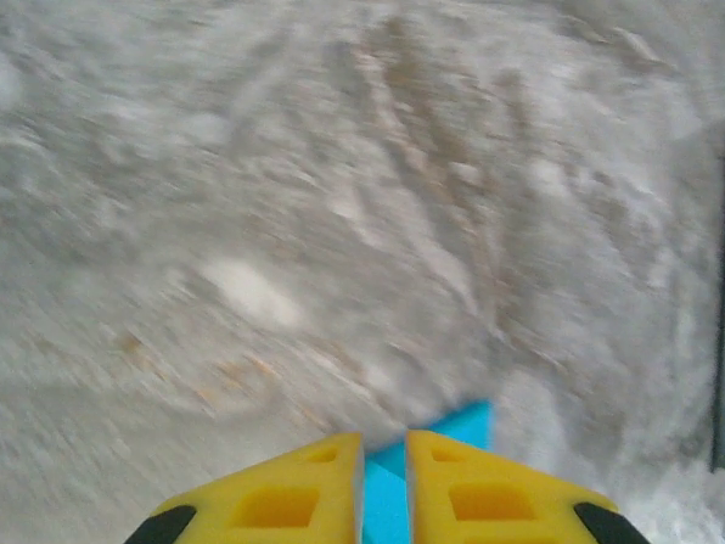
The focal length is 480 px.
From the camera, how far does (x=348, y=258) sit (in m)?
0.152

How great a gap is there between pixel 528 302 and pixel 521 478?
16.5 cm

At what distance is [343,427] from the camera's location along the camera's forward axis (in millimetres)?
159

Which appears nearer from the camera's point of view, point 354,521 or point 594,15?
point 354,521

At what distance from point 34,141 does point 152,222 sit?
0.090 ft

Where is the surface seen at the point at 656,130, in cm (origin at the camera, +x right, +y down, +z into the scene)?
(18.6, -8.9, 29.5)

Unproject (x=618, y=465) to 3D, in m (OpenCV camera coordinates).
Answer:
(0.179, 0.136, 0.325)

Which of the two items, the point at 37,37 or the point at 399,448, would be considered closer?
the point at 37,37

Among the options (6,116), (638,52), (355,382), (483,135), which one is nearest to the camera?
(6,116)

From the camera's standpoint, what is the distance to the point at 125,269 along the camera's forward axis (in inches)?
4.37

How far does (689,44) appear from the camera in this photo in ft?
1.027

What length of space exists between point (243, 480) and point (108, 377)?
0.059 metres

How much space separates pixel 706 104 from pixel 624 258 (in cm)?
16.4

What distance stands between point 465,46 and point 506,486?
0.157m

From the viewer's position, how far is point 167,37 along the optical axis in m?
0.111

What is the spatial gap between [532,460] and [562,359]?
55mm

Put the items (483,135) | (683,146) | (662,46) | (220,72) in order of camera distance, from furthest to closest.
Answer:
(683,146) → (662,46) → (483,135) → (220,72)

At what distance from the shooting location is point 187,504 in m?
0.064

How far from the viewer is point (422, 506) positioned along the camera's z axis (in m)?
0.062

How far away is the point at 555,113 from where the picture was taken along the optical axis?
21.8 centimetres

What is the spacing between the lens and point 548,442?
0.832 ft

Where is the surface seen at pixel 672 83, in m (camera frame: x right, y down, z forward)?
(0.201, -0.122, 0.303)

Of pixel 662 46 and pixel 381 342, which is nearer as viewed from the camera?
pixel 381 342
